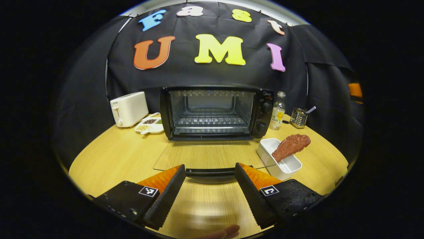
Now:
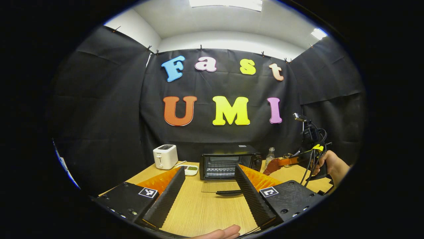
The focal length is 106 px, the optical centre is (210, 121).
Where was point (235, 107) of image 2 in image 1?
[225, 45]
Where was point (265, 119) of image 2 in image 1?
[265, 63]
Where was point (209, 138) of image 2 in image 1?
[189, 82]
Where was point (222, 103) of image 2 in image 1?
[208, 40]
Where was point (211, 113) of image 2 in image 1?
[194, 50]
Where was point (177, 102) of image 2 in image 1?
[150, 45]
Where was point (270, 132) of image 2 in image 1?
[270, 81]
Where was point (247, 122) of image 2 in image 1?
[242, 62]
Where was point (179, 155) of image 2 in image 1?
[150, 107]
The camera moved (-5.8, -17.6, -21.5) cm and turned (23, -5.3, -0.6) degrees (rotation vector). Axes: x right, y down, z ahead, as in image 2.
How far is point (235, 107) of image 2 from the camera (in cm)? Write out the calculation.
Match in image 1: (225, 45)
Lens distortion: too large to triangulate
Depth ≈ 90.1 cm
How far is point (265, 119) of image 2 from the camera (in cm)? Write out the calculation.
Match in image 1: (265, 63)
Lens distortion: too large to triangulate
Depth ≈ 87.5 cm
